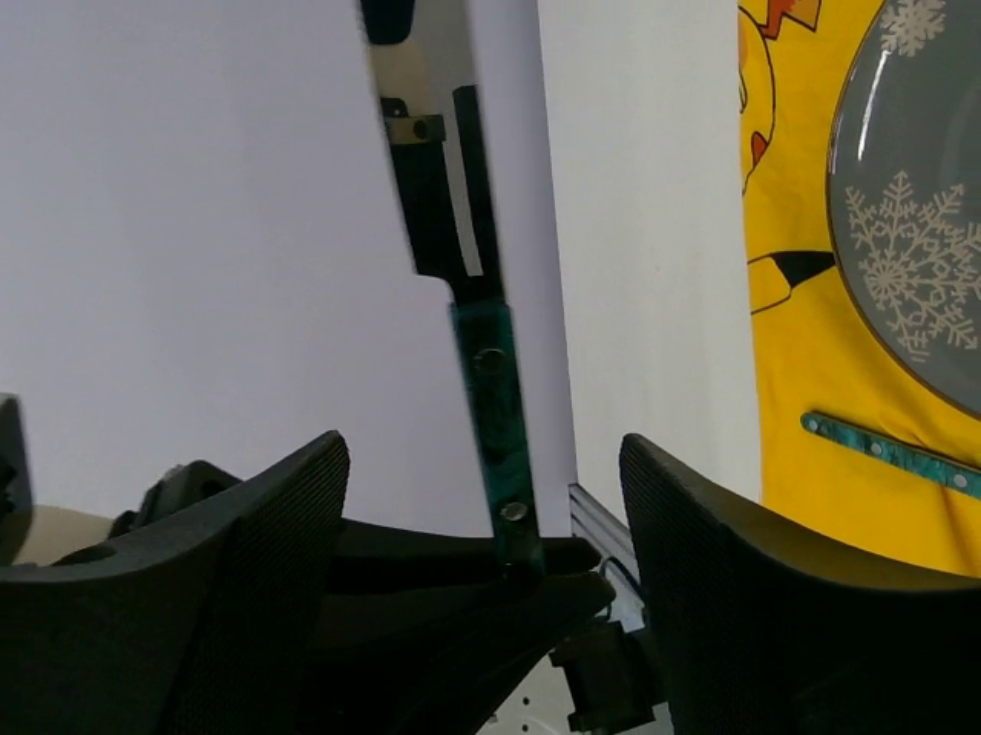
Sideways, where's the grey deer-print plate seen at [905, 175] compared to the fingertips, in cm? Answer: 19.1 cm right.
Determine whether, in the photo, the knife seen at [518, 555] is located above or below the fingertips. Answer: In the photo, the knife seen at [518, 555] is below the fingertips.
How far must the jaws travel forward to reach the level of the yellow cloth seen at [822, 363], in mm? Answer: I'd say 143 mm.
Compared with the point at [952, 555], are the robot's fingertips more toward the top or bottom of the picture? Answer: The robot's fingertips are nearer the top of the picture than the point at [952, 555].
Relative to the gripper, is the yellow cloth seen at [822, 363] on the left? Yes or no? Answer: No
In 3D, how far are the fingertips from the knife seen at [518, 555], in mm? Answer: Close to 34 mm.
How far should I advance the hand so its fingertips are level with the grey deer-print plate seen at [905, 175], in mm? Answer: About 161 mm.
